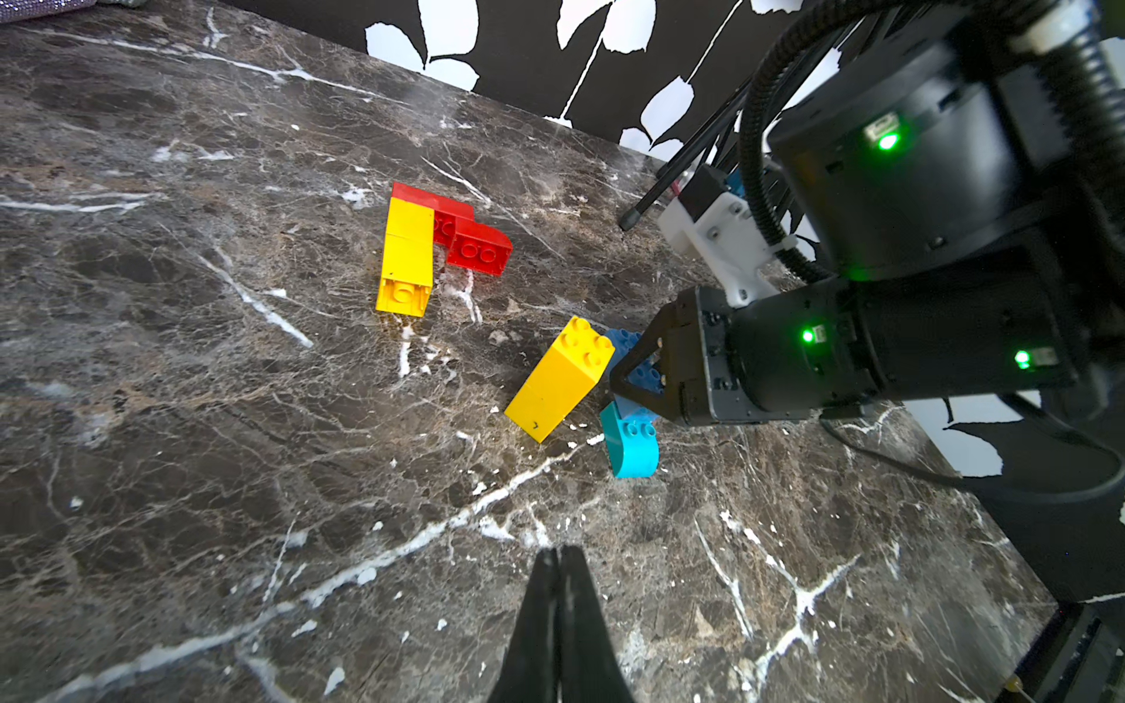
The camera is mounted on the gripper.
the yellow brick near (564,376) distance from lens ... 8.8 in
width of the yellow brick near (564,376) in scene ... 1.2 in
